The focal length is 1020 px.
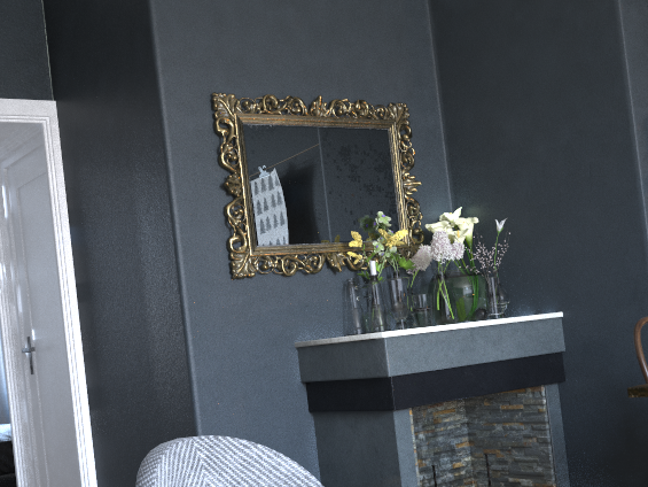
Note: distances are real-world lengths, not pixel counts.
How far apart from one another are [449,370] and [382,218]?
2.81ft

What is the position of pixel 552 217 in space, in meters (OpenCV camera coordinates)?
(0.99, -0.11, 4.43)

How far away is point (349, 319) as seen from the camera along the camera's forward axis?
14.5ft

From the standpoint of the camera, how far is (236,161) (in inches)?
169

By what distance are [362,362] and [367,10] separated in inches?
69.6

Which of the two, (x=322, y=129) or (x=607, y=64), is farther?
(x=322, y=129)

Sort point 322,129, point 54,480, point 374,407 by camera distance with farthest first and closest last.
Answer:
point 54,480
point 322,129
point 374,407

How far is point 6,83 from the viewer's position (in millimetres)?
4949

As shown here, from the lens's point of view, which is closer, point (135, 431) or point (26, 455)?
point (135, 431)

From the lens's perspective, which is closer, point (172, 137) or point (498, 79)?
point (172, 137)

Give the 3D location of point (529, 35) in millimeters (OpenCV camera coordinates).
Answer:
(897, -906, 4511)

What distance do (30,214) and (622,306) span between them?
124 inches

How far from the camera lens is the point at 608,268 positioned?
4186 millimetres

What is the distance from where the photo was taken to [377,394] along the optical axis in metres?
3.91

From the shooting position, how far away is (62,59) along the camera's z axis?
4942 mm

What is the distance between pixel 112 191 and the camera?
454 centimetres

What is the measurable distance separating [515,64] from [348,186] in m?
0.92

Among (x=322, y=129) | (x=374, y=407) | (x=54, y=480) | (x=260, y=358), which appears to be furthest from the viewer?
(x=54, y=480)

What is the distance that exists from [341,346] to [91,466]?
1582mm

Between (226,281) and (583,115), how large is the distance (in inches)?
64.4

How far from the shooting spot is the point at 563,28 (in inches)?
171

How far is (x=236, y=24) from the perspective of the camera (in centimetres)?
438

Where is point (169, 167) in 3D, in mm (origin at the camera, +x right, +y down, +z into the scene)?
(-618, -303, 4099)
